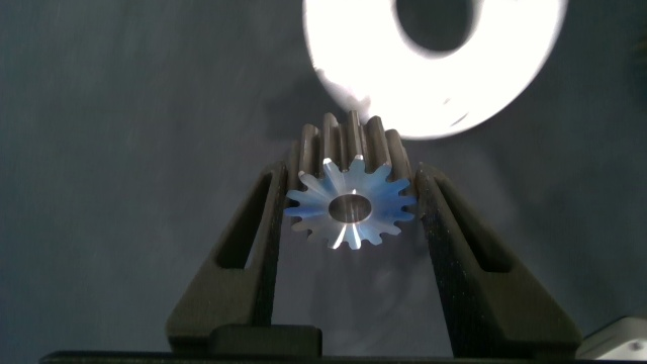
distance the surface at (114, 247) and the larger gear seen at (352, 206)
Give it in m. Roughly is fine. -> I'd say 0.17 meters.
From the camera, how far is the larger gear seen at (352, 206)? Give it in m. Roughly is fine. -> Roughly 0.11 meters from the viewpoint.
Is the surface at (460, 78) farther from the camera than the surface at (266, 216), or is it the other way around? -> the surface at (460, 78)
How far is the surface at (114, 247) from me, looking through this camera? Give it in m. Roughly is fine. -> It's about 0.21 meters away.
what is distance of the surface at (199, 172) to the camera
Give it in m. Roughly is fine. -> It's roughly 0.20 meters from the lens.
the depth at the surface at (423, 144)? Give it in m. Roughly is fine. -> About 0.20 meters.
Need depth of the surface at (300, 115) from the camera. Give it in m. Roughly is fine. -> Approximately 0.19 meters.
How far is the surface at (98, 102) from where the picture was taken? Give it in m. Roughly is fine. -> Around 0.19 meters.
